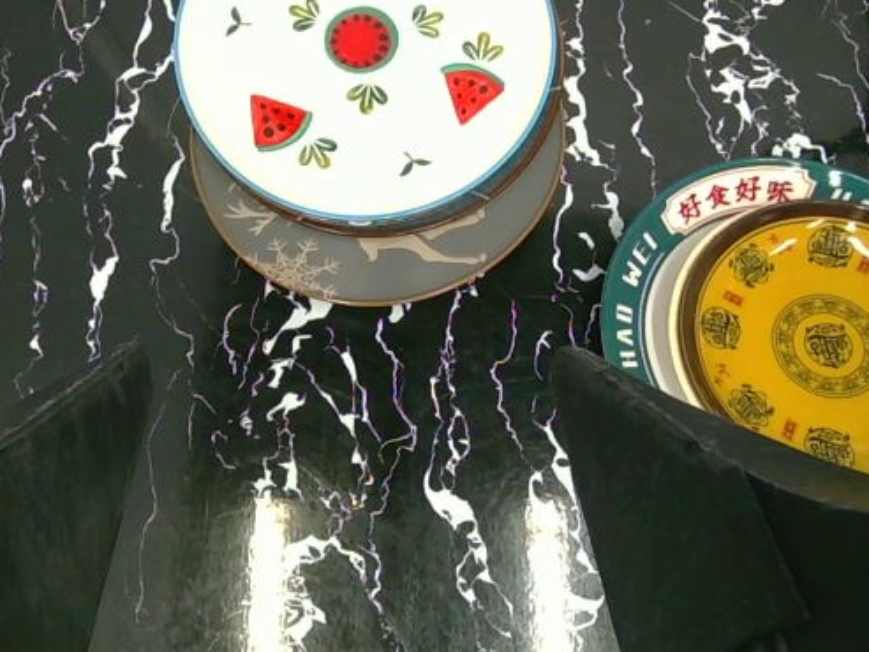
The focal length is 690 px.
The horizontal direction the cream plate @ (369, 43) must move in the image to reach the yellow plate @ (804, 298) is right.
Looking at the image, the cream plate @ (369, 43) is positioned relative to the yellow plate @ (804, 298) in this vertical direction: up.
